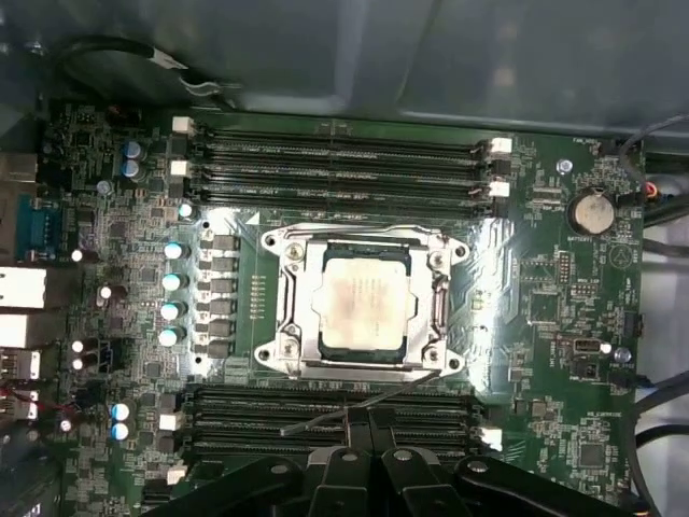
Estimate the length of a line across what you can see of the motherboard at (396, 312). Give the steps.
Real size ≈ 28.3 cm
Edges: (68, 309), (640, 315)
Apparent size = √((640 − 68)² + (315 − 309)²) = 572 px
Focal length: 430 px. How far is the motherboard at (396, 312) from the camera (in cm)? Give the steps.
Distance from the camera = focal length × real size / apparent size = 430 × 28.3 / 572 = 21.3 cm
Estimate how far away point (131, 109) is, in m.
0.207
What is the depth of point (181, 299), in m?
0.208
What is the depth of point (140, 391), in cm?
20.7
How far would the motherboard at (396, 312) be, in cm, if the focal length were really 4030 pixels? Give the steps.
Distance from the camera = focal length × real size / apparent size = 4030 × 28.3 / 572 = 199.4 cm
